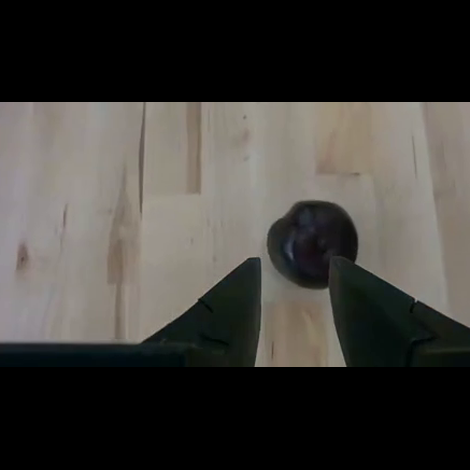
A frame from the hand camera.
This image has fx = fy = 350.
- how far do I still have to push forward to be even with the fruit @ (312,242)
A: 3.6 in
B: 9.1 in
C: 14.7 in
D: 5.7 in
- A
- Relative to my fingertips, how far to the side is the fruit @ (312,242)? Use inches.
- 0.7 in to the right
